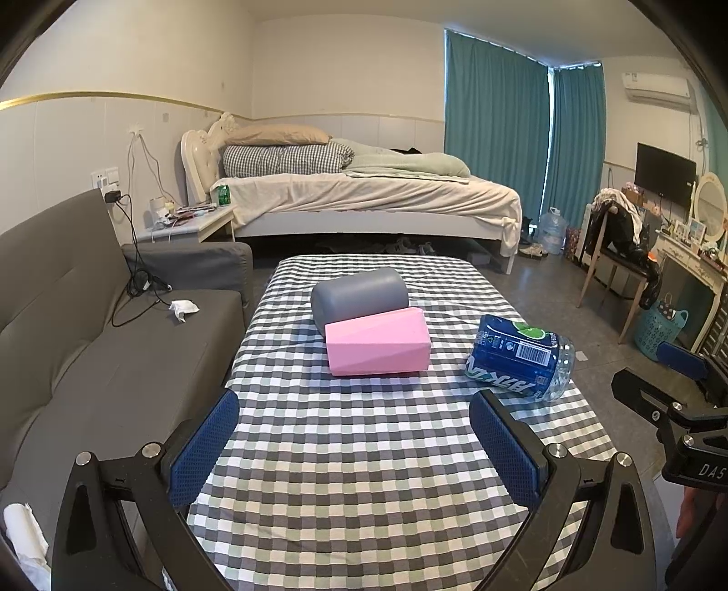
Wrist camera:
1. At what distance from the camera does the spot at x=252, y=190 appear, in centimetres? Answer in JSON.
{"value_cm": 145.8}
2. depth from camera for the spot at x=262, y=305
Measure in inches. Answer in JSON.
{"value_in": 15.7}
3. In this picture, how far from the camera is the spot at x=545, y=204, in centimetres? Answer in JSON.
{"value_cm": 299.4}
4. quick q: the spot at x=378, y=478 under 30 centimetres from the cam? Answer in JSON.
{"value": true}
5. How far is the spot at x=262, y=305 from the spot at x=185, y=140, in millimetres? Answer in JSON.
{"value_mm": 1516}
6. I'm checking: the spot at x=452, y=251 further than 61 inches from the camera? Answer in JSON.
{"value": true}
